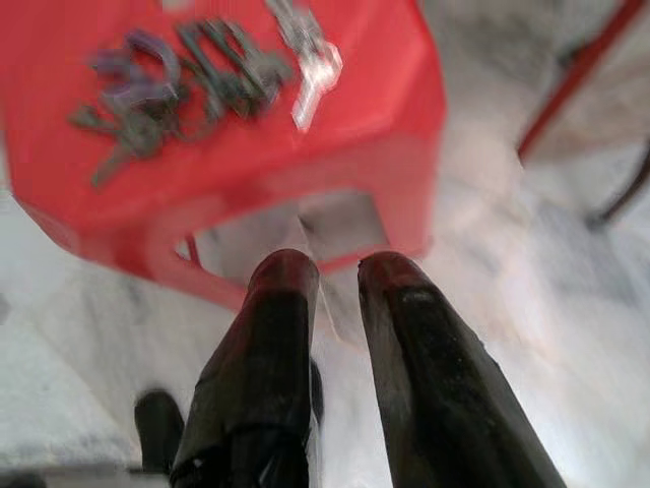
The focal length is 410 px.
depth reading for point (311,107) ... 9 in
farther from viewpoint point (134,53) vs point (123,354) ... point (123,354)
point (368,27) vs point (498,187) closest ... point (368,27)
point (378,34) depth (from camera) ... 9 in
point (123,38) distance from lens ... 10 in
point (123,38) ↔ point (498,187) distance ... 22 in
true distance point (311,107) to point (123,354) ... 24 in
